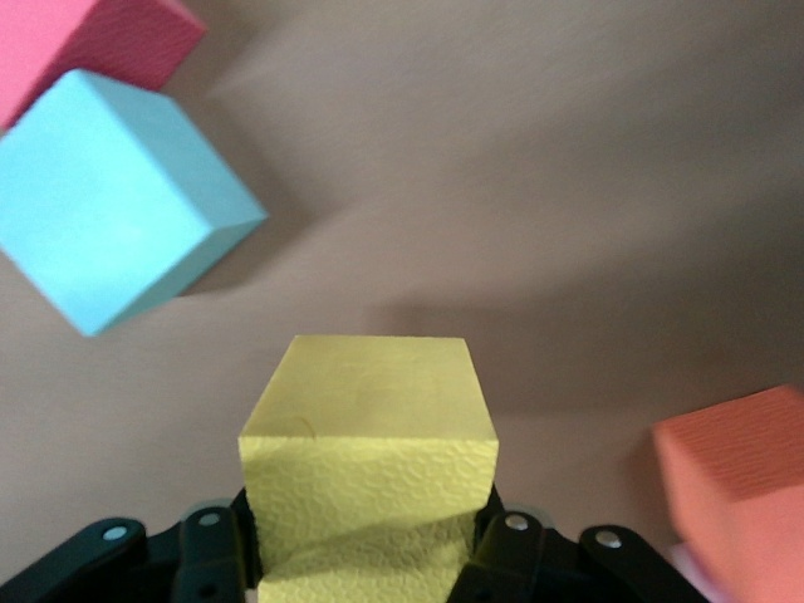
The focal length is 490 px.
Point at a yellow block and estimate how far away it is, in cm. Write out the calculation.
Location: (369, 440)
Endpoints: (242, 463), (496, 443)
Span in the image = sqrt((496 - 242)^2 + (463 - 443)^2) = 255 px
Real span: about 5.9 cm
Distance = focal length * real span / span in the image = 490 * 5.9 / 255 = 11.3 cm
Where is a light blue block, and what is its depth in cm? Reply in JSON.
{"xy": [121, 204], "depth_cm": 15.0}
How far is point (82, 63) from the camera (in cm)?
14.9
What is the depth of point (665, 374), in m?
0.222
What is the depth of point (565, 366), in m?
0.222
